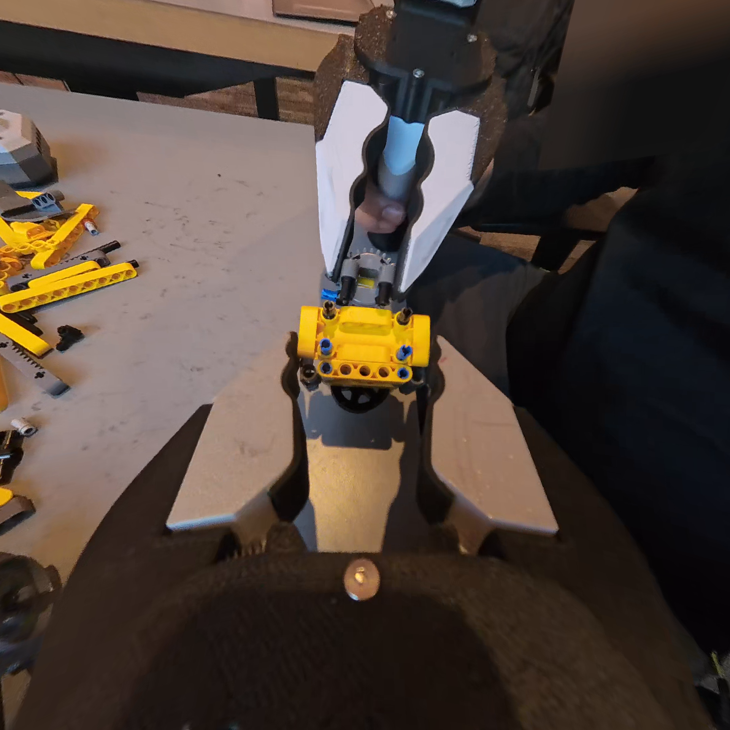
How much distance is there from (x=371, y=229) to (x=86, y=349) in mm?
200

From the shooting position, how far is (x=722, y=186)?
18.7 cm

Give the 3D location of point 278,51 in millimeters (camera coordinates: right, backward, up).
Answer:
(-89, -316, 323)

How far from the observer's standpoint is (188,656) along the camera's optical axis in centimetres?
4.2

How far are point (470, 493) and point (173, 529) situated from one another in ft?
0.202

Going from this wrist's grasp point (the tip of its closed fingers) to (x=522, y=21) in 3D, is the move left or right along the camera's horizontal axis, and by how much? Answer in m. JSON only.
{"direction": "right", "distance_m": 0.296}

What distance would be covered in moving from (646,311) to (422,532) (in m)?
0.209

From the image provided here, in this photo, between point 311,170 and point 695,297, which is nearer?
point 695,297

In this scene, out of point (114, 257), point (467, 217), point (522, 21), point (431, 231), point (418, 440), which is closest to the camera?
point (431, 231)

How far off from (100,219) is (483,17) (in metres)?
0.773

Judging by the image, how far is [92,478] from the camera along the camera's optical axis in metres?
0.149

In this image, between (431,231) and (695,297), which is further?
(695,297)

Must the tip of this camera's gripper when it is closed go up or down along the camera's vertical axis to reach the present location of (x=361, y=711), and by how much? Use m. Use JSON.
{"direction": "down", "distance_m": 0.058}

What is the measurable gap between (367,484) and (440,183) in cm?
15.1

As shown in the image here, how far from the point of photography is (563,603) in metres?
0.049

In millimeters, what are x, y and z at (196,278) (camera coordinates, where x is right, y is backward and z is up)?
(-124, -224, 63)

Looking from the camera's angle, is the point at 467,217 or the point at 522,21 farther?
the point at 522,21

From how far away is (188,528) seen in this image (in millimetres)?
61

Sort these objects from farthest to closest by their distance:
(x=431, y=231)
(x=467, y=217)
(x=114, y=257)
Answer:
(x=467, y=217) > (x=114, y=257) > (x=431, y=231)

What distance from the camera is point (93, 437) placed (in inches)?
6.27

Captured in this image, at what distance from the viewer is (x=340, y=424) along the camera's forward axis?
7.10 inches

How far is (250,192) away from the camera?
0.286m

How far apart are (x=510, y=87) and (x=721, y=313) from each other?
27.68 inches

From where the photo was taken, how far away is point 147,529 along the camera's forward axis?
0.060 meters

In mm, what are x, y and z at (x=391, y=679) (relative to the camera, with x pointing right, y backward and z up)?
(3, -40, -41)

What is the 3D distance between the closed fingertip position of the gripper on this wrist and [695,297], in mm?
211

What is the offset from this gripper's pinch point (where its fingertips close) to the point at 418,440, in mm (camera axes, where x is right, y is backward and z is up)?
(32, -29, -60)
